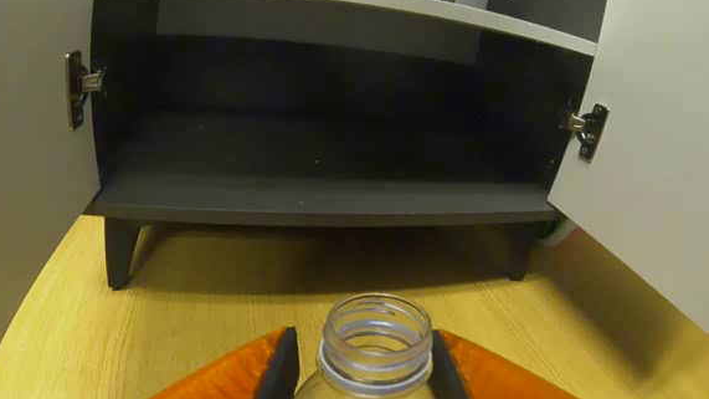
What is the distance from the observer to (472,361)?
0.125m

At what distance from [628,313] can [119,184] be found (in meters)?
0.574

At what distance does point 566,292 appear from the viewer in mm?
421

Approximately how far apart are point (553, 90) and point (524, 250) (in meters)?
0.204

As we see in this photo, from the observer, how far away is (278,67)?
0.487m

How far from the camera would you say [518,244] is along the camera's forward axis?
16.61 inches

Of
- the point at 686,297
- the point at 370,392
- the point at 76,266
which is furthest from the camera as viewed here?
the point at 76,266

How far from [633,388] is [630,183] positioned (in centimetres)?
24.3

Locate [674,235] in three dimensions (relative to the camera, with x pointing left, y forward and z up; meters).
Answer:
(-0.237, 0.224, -0.037)

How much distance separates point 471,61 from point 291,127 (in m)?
0.283

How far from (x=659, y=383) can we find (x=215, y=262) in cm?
51.5

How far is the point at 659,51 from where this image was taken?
22.9 centimetres

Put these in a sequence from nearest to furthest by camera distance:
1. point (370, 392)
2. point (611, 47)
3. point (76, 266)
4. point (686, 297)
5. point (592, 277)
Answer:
point (370, 392)
point (686, 297)
point (611, 47)
point (76, 266)
point (592, 277)

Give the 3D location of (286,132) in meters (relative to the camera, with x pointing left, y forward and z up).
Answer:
(0.081, 0.458, 0.089)

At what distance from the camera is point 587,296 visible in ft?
1.360

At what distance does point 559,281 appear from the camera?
438 millimetres

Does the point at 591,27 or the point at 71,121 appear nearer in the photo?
the point at 71,121

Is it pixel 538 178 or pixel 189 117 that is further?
pixel 189 117

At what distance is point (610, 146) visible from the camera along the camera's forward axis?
292mm

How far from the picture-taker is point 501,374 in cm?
11.2

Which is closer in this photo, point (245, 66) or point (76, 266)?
point (76, 266)

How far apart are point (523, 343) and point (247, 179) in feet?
1.059

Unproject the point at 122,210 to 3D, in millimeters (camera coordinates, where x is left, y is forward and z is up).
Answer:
(189, 284, -14)
